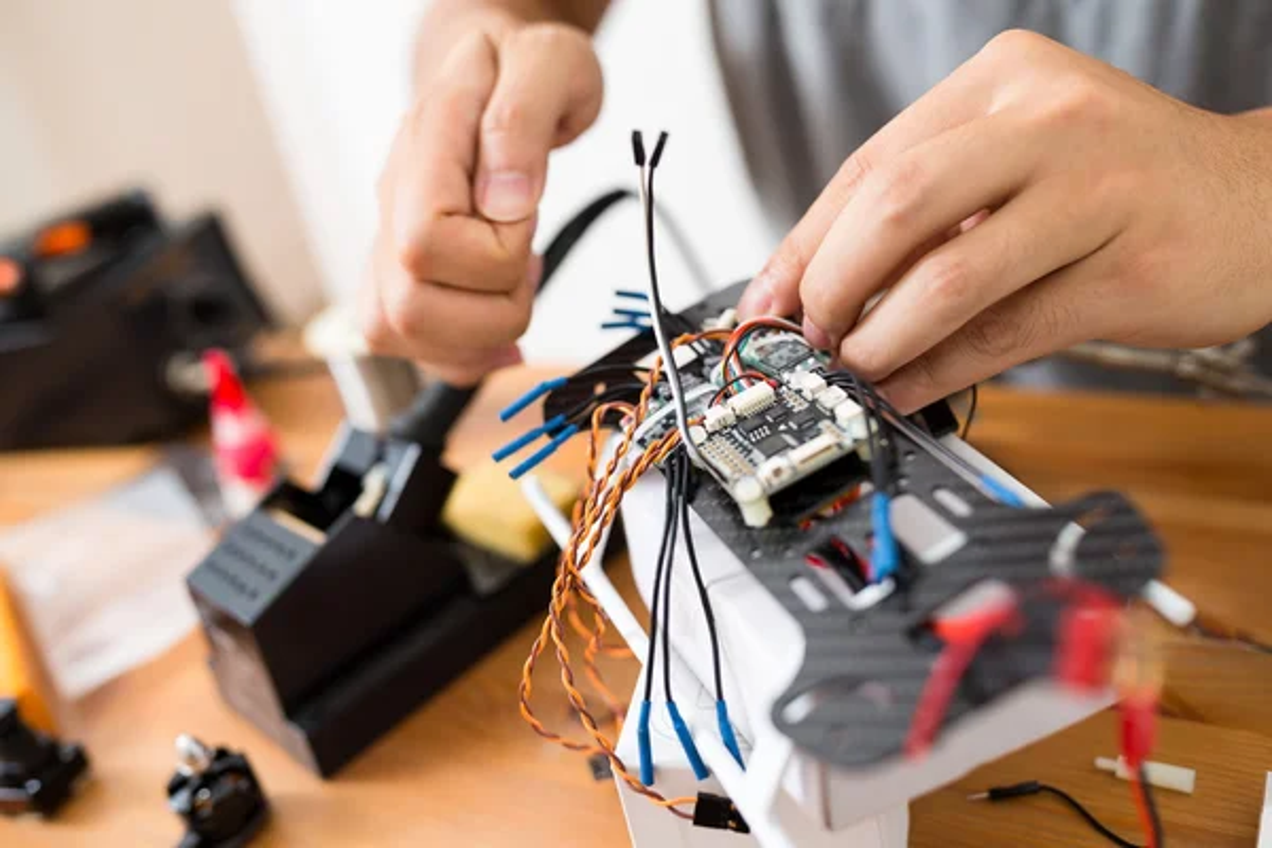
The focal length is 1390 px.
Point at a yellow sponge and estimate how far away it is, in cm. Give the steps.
Pixel: (503, 511)
Endpoints: (444, 509), (569, 514)
Size in the image = sqrt((569 - 444)**2 + (514 - 509)**2) = 125 px
Real size ~ 4.5 cm
Distance = focal length * real size / size in the image = 1390 * 4.5 / 125 = 50.0 cm
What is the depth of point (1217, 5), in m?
0.502
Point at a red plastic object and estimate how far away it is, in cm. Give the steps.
Pixel: (238, 427)
Endpoints: (213, 350), (259, 488)
Size in the image = sqrt((259 - 213)**2 + (488 - 350)**2) = 145 px
Real size ~ 6.5 cm
Distance = focal length * real size / size in the image = 1390 * 6.5 / 145 = 62.3 cm
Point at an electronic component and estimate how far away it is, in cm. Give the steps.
Pixel: (779, 429)
Endpoints: (734, 499), (815, 357)
Size in the image = sqrt((815 - 734)**2 + (499 - 357)**2) = 163 px
Real size ~ 4.0 cm
Distance = focal length * real size / size in the image = 1390 * 4.0 / 163 = 34.1 cm
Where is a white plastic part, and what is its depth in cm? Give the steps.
Pixel: (1154, 774)
Endpoints: (1097, 762), (1196, 783)
Size in the image = sqrt((1196 - 1097)**2 + (783 - 762)**2) = 101 px
Real size ~ 2.7 cm
Distance = focal length * real size / size in the image = 1390 * 2.7 / 101 = 37.2 cm
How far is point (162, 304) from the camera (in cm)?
70.7
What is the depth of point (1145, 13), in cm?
51.1
